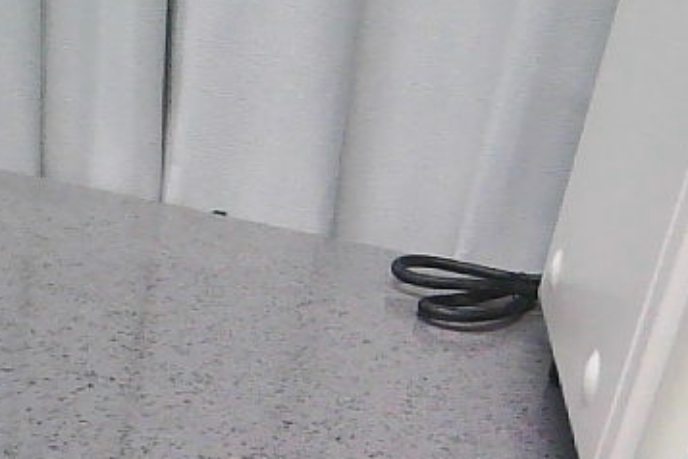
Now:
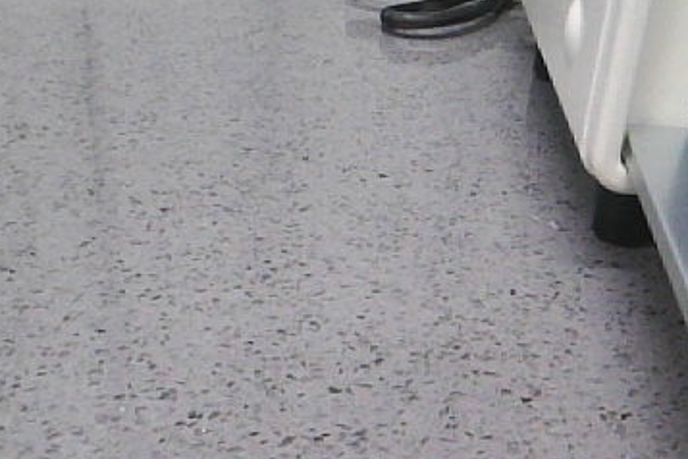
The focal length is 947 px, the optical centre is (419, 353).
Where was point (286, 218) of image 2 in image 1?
out of view
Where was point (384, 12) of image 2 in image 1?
[422, 301]
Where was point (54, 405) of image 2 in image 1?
out of view
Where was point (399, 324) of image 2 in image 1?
out of view
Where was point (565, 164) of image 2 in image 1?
out of view
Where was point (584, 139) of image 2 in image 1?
out of view
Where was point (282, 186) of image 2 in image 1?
out of view
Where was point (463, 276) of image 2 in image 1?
out of view
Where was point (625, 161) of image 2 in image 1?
out of view
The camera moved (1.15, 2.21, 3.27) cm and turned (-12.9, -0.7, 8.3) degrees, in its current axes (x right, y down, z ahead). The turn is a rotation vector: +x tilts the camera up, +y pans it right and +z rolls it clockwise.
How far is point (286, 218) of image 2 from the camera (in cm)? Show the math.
Match in image 1: out of view, so can't triangulate
Depth by eye ≈ 29.0 cm
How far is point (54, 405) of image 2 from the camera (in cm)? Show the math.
Match in image 1: out of view, so can't triangulate
Depth by eye ≈ 21.2 cm
